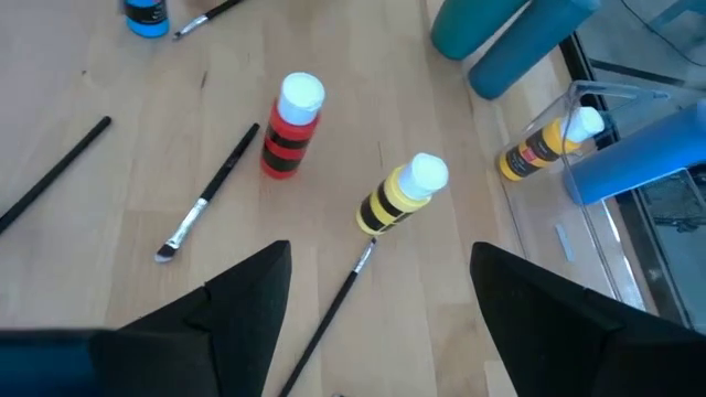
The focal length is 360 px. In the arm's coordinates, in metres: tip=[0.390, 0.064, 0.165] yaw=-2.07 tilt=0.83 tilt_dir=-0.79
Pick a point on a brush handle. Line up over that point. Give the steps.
Brush handle: at (210, 192)
Where the gripper would land: (293, 316)
Gap right in the picture ≈ -0.072 m
Gap up in the picture ≈ 0.087 m
Picture right, in the arm's axes = (cos(yaw), sin(yaw)) = (cos(-2.07), sin(-2.07)) = (-0.479, -0.878)
Picture up, in the arm's axes = (-sin(yaw), cos(yaw)) = (0.878, -0.479)
Move = gap right × picture right + gap up × picture up = -0.072 × (-0.479, -0.878) + 0.087 × (0.878, -0.479) = (0.111, 0.022) m
New position = tip + move = (0.390, 0.064) + (0.111, 0.022) = (0.501, 0.086) m
Distance to move = √(0.111² + 0.022²) = 0.113 m
Already lined up (within 0.02 m)? 0.113 ≥ 0.02, so no
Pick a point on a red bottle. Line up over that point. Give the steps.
Red bottle: at (298, 104)
Where the gripper would land: (293, 316)
Gap right in the picture ≈ -0.022 m
Gap up in the picture ≈ 0.115 m
Picture right, in the arm's axes = (cos(yaw), sin(yaw)) = (cos(-2.07), sin(-2.07)) = (-0.479, -0.878)
Picture up, in the arm's axes = (-sin(yaw), cos(yaw)) = (0.878, -0.479)
Move = gap right × picture right + gap up × picture up = -0.022 × (-0.479, -0.878) + 0.115 × (0.878, -0.479) = (0.112, -0.036) m
New position = tip + move = (0.390, 0.064) + (0.112, -0.036) = (0.502, 0.028) m
Distance to move = √(0.112² + (-0.036)²) = 0.118 m
Already lined up (within 0.02 m)? 0.118 ≥ 0.02, so no
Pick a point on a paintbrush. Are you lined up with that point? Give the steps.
Paintbrush: at (166, 254)
Where the gripper would land: (293, 316)
Gap right in the picture ≈ -0.093 m
Gap up in the picture ≈ 0.037 m
Picture right, in the arm's axes = (cos(yaw), sin(yaw)) = (cos(-2.07), sin(-2.07)) = (-0.479, -0.878)
Picture up, in the arm's axes = (-sin(yaw), cos(yaw)) = (0.878, -0.479)
Move = gap right × picture right + gap up × picture up = -0.093 × (-0.479, -0.878) + 0.037 × (0.878, -0.479) = (0.077, 0.064) m
New position = tip + move = (0.390, 0.064) + (0.077, 0.064) = (0.467, 0.128) m
Distance to move = √(0.077² + 0.064²) = 0.100 m
Lined up (within 0.02 m)? 0.100 ≥ 0.02, so no
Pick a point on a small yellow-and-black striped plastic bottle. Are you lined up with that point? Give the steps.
Small yellow-and-black striped plastic bottle: at (417, 180)
Where the gripper would land: (293, 316)
Gap right in the picture ≈ 0.059 m
Gap up in the picture ≈ 0.077 m
Picture right, in the arm's axes = (cos(yaw), sin(yaw)) = (cos(-2.07), sin(-2.07)) = (-0.479, -0.878)
Picture up, in the arm's axes = (-sin(yaw), cos(yaw)) = (0.878, -0.479)
Move = gap right × picture right + gap up × picture up = 0.059 × (-0.479, -0.878) + 0.077 × (0.878, -0.479) = (0.039, -0.089) m
New position = tip + move = (0.390, 0.064) + (0.039, -0.089) = (0.429, -0.025) m
Distance to move = √(0.039² + (-0.089)²) = 0.097 m
Lined up (within 0.02 m)? 0.097 ≥ 0.02, so no
